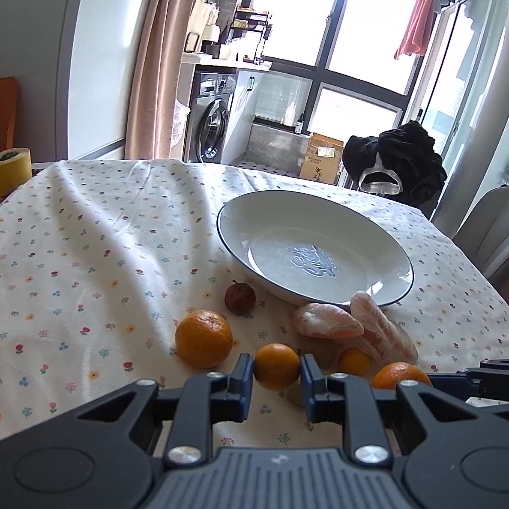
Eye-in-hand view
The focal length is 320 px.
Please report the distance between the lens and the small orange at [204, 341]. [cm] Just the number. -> 19.8
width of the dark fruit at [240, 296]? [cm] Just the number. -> 2.6
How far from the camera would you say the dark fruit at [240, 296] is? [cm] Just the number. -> 25.5
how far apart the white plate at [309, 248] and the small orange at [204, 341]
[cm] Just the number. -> 19.7
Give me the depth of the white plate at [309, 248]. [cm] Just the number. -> 36.0
